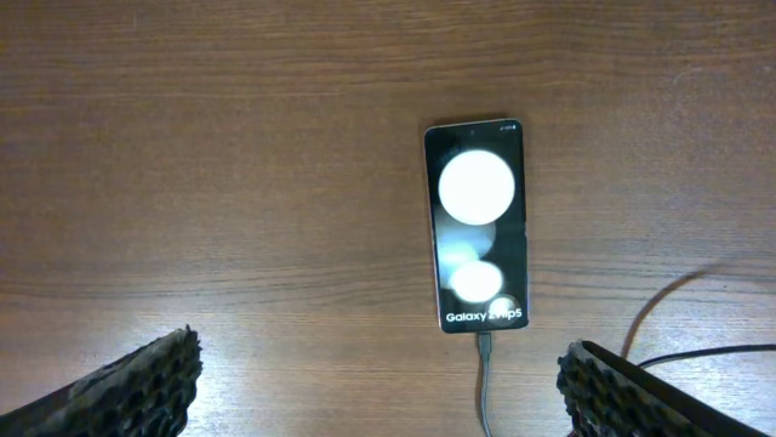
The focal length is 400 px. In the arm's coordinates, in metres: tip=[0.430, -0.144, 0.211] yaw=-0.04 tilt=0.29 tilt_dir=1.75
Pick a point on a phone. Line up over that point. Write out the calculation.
Phone: at (475, 176)
Going straight down, the gripper lands at: (406, 213)
Gap right in the picture ≈ 0.051 m
Gap up in the picture ≈ 0.031 m
Picture right, in the arm's axes = (cos(yaw), sin(yaw)) = (cos(-0.04), sin(-0.04)) = (0.999, -0.040)
Picture up, in the arm's axes = (-sin(yaw), cos(yaw)) = (0.040, 0.999)
Move = gap right · picture right + gap up · picture up = 0.051 · (0.999, -0.040) + 0.031 · (0.040, 0.999) = (0.052, 0.029) m
Goal = tip + move = (0.430, -0.144) + (0.052, 0.029) = (0.482, -0.115) m
Distance to move = √(0.052² + 0.029²) = 0.060 m
Lined up before the move (within 0.02 m)? 0.060 ≥ 0.02, so no
